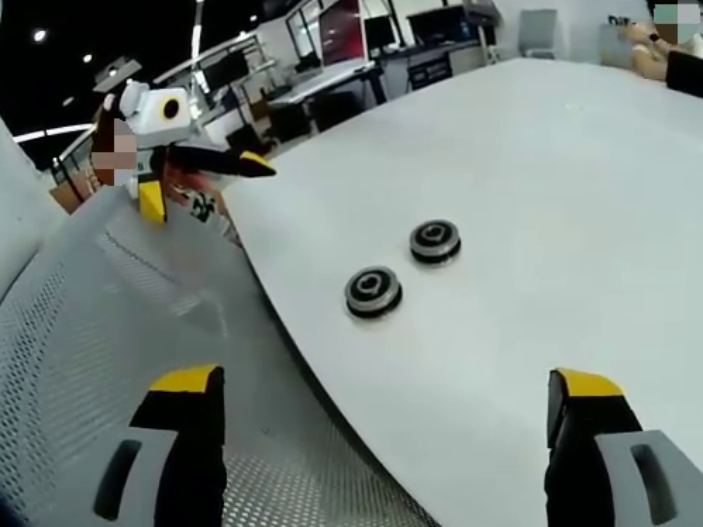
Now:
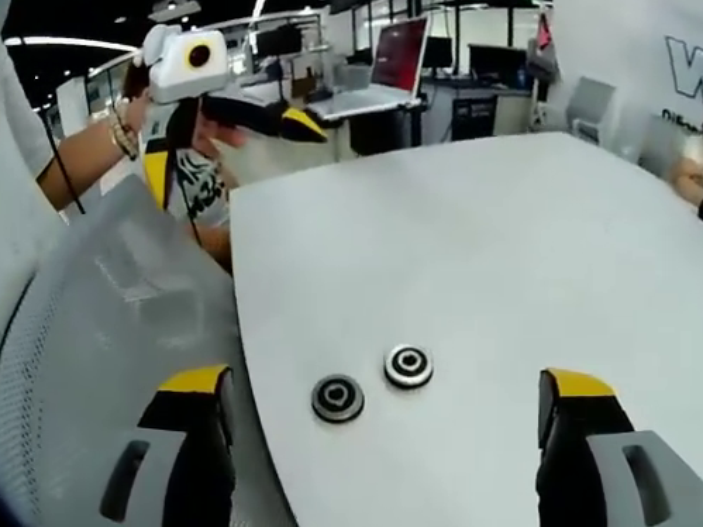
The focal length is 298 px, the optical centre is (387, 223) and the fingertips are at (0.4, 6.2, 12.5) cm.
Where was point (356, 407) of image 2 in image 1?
[392, 292]
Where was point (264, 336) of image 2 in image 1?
[279, 269]
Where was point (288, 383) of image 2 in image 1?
[316, 299]
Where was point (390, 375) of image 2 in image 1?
[418, 252]
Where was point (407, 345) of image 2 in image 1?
[428, 221]
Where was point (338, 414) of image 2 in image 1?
[375, 303]
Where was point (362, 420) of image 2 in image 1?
[401, 306]
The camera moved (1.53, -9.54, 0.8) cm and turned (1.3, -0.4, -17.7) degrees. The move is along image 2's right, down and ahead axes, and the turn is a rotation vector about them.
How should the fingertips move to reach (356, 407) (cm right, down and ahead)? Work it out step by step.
Match in image 1: (392, 292)
Lens distortion: too large to triangulate
Depth ≈ 20.5 cm
Right of the camera ≈ -2.5 cm
Down from the camera ≈ 14.6 cm
From the fingertips = (right, down, depth) - fingertips = (-2.5, 14.6, 20.5) - (0.4, 6.2, 12.5) = (-2.9, 8.4, 8.0) cm
Between the fingers? no
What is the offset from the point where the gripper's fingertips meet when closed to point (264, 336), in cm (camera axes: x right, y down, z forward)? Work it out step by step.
Match in image 1: (279, 269)
Lens distortion: too large to triangulate
Depth ≈ 27.8 cm
Right of the camera ≈ -13.0 cm
Down from the camera ≈ 11.8 cm
From the fingertips = (right, down, depth) - fingertips = (-13.0, 11.8, 27.8) - (0.4, 6.2, 12.5) = (-13.4, 5.6, 15.3) cm
Between the fingers? no
